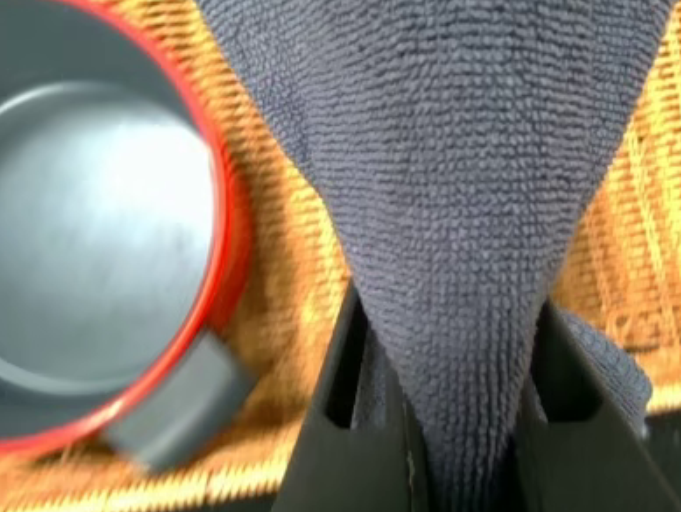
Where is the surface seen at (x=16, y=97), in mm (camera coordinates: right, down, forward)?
(-130, -64, 241)

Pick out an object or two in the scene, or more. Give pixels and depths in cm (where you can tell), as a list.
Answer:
- red cup (32, 220): 24.2 cm
- grey cloth (443, 167)

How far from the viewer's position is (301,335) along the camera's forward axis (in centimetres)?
24.2

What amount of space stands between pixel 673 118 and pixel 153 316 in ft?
0.82

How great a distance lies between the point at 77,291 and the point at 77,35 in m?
0.10

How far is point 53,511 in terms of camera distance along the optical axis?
0.572ft

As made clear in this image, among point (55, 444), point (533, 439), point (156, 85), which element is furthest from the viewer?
point (156, 85)

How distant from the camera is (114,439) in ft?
0.58

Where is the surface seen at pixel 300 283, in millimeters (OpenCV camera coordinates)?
(-17, 12, 245)

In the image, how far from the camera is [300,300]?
0.24 metres

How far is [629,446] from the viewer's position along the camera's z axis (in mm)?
73

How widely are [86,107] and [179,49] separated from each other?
46 millimetres

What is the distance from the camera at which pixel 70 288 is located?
0.787 ft

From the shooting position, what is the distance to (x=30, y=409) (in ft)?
0.69

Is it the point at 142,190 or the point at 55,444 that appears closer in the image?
the point at 55,444

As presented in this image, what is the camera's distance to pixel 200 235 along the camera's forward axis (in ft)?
0.79

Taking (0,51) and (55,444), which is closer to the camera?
(55,444)

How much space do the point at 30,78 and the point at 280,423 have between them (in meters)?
0.17
